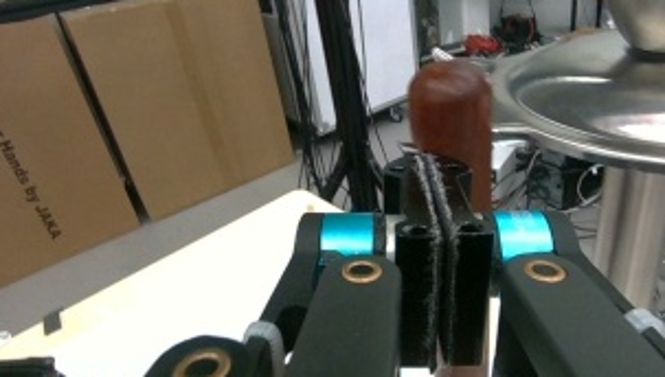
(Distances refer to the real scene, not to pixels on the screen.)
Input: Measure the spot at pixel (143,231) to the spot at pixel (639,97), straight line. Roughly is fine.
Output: approx. 223 centimeters
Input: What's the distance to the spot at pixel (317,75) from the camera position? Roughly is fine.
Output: approx. 211 centimeters
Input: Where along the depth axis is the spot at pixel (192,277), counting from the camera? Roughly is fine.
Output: approx. 73 centimeters
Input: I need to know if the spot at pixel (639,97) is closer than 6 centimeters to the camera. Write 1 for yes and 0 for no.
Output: 0
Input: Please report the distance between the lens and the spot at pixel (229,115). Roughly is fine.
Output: approx. 222 centimeters
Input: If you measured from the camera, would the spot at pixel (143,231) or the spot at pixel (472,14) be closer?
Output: the spot at pixel (143,231)
